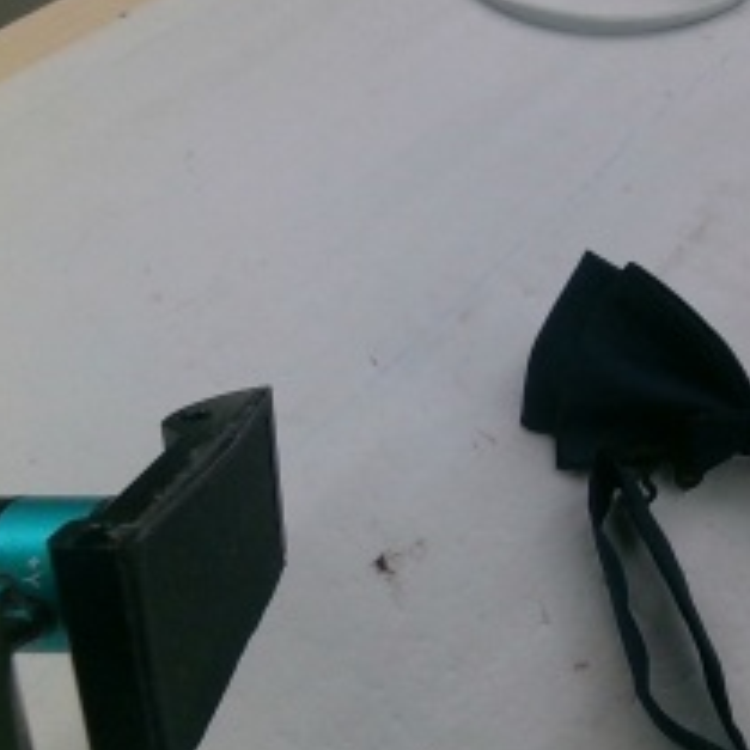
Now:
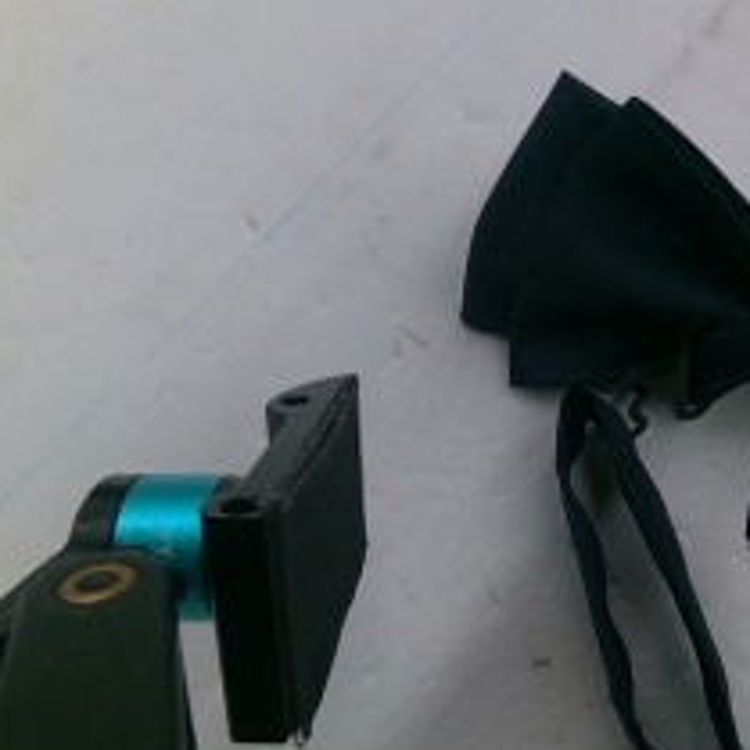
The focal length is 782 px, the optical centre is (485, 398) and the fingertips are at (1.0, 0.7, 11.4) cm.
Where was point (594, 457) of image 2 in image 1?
[619, 517]
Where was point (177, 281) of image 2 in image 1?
[320, 399]
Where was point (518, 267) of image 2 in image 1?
[560, 380]
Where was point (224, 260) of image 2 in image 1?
[354, 385]
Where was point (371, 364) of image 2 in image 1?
[455, 454]
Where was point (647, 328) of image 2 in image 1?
[653, 422]
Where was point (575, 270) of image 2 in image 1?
[599, 377]
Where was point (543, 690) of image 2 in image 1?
[582, 686]
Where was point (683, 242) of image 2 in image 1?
[671, 356]
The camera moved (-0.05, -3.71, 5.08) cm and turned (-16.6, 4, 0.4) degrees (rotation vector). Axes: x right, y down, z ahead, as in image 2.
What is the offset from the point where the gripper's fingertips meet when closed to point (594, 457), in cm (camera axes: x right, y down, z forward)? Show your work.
Match in image 1: (619, 517)
Lens distortion: small
Without the rotation = (619, 517) rotated by (16.6, -4, -0.4) degrees = (563, 288)
Shift in y = 288 - 457 = -169 px
Pixels from centre = 288 - 398 = -110 px
Depth = (focal length * move down - pixels from centre * move ahead) / shift = (782 * (-3.71) - (-110) * 5.08) / (-169) = (-2901.22 - (-558.8)) / (-169) = -2342.42 / (-169) = 13.9 cm
Right of the camera = (x - centre x) * depth / focal length = (594 - 485) * 13.9 / 782 = 1.9 cm
Down from the camera = (y - centre y) * depth / focal length = (457 - 398) * 13.9 / 782 = 1.0 cm
From the fingertips = (right, down, depth) - fingertips = (1.9, 1.0, 13.9) - (1.0, 0.7, 11.4) = (0.9, 0.3, 2.5) cm
Between the fingers? no
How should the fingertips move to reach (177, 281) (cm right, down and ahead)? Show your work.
Match in image 1: (320, 399)
Lens distortion: small
Without the rotation = (320, 399) rotated by (16.6, -4, -0.4) degrees = (252, 165)
Shift in y = 165 - 281 = -116 px
Pixels from centre = 165 - 398 = -233 px
Depth = (focal length * move down - pixels from centre * move ahead) / shift = (782 * (-3.71) - (-233) * 5.08) / (-116) = (-2901.22 - (-1183.64)) / (-116) = -1717.58 / (-116) = 14.8 cm
Right of the camera = (x - centre x) * depth / focal length = (177 - 485) * 14.8 / 782 = -5.8 cm
Down from the camera = (y - centre y) * depth / focal length = (281 - 398) * 14.8 / 782 = -2.2 cm
From the fingertips = (right, down, depth) - fingertips = (-5.8, -2.2, 14.8) - (1.0, 0.7, 11.4) = (-6.8, -2.9, 3.4) cm
Between the fingers? no
